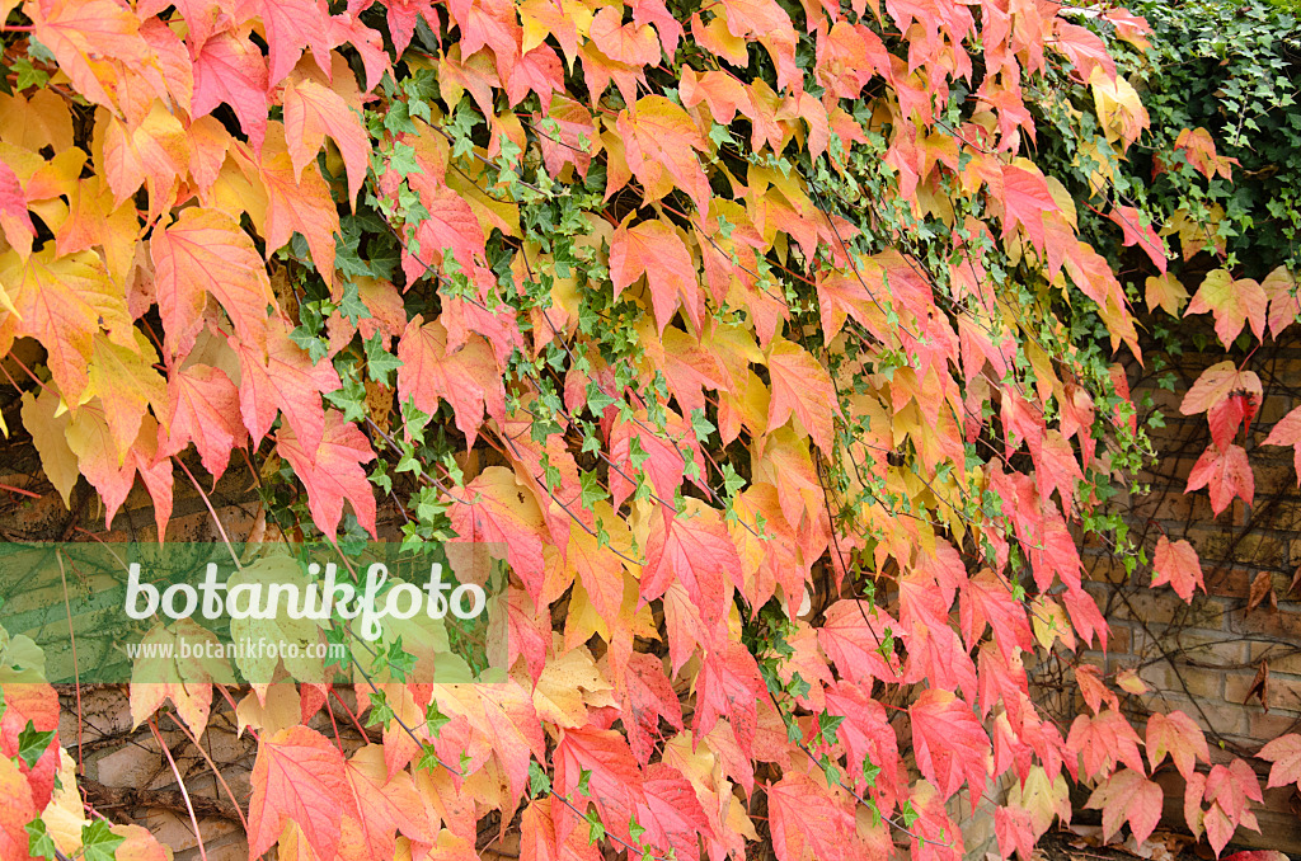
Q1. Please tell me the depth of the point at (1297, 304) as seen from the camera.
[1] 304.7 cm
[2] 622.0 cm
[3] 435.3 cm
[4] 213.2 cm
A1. 4

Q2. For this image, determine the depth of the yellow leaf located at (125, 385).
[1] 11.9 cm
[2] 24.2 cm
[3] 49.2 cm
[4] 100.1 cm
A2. 4

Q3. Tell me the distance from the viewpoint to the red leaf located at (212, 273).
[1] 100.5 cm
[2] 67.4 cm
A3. 1

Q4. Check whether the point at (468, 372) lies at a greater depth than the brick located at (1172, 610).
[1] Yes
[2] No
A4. 2

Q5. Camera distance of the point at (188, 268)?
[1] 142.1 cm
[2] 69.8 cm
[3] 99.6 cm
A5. 3

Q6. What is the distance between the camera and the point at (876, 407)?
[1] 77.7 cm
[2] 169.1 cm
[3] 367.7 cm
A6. 2

